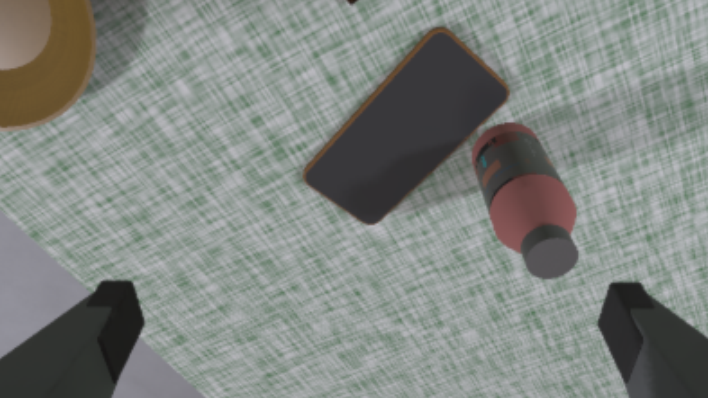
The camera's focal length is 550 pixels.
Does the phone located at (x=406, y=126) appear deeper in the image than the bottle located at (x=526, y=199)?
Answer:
Yes
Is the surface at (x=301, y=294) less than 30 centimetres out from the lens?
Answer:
No
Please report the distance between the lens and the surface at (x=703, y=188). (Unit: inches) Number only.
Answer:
16.9
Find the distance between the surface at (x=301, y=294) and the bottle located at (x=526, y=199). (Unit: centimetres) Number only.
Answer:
24.4
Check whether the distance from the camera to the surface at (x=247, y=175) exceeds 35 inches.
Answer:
No
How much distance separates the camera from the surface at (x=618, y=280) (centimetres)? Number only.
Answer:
48.3
